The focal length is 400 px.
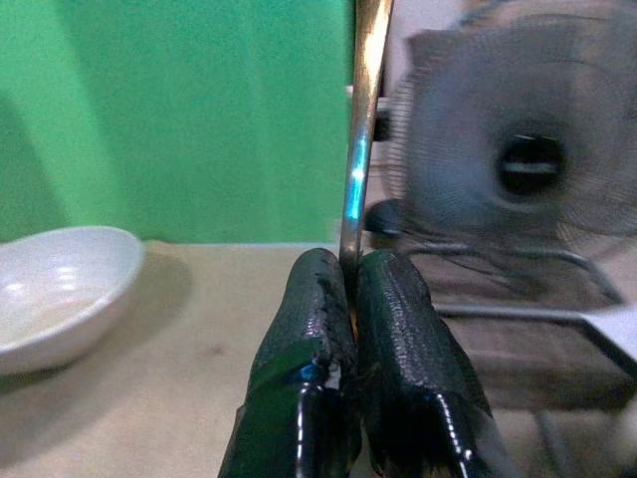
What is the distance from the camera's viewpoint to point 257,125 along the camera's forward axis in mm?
403

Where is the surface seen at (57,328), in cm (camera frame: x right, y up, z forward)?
(-16.7, -6.0, 25.7)

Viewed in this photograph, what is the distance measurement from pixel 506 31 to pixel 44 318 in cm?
66.5

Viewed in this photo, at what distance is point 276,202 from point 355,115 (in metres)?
0.351

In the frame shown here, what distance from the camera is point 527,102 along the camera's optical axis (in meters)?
0.607

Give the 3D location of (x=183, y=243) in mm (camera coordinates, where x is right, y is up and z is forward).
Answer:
(-158, -11, 473)

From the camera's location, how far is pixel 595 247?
71.9 cm

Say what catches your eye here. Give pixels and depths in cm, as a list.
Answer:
- spoon handle (363, 119): 9.1 cm

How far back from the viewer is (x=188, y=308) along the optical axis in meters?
0.361

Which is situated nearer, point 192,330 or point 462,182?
point 192,330

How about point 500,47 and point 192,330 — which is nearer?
point 192,330

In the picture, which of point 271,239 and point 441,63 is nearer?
point 271,239

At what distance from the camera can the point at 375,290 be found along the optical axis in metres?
0.078

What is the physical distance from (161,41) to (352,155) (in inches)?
14.34

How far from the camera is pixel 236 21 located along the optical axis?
361 millimetres

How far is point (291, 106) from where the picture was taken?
15.34 inches

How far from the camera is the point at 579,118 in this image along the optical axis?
60.4cm

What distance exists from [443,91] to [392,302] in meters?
0.630
